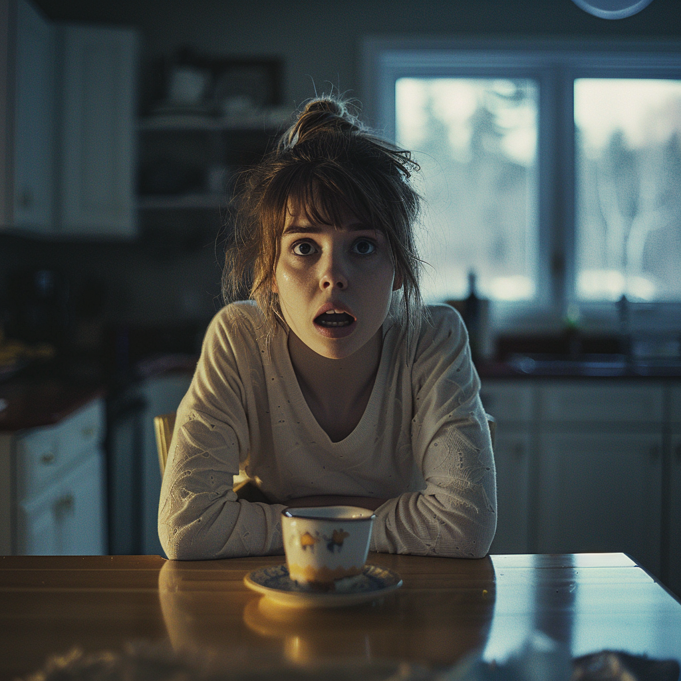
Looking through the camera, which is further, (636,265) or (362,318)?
(636,265)

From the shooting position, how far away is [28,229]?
2.91m

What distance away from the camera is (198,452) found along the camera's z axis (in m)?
0.99

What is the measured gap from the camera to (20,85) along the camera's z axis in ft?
9.05

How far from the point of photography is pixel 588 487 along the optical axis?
271 cm

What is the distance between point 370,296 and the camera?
3.31ft

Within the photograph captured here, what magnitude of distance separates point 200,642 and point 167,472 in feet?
1.37

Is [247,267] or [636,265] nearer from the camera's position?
[247,267]

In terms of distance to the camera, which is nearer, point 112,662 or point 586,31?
point 112,662

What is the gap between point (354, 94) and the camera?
11.5 feet

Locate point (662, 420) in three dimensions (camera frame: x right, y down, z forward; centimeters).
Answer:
(120, 30, 271)

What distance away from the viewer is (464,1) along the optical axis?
11.5ft

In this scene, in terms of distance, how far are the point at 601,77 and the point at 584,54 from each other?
5.9 inches

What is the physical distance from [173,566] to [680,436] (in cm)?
238

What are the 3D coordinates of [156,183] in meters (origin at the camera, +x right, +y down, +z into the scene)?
(-0.85, -0.72, 3.35)

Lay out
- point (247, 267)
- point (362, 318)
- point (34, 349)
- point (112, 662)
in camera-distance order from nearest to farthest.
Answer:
point (112, 662) → point (362, 318) → point (247, 267) → point (34, 349)

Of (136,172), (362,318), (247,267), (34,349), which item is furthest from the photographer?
(136,172)

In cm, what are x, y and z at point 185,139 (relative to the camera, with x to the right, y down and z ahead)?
(-75, -97, 350)

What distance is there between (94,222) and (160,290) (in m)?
0.48

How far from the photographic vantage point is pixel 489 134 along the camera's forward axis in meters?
3.58

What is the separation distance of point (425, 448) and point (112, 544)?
165cm

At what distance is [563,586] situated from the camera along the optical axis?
0.77m

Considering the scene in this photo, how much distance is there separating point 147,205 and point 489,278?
1672 mm
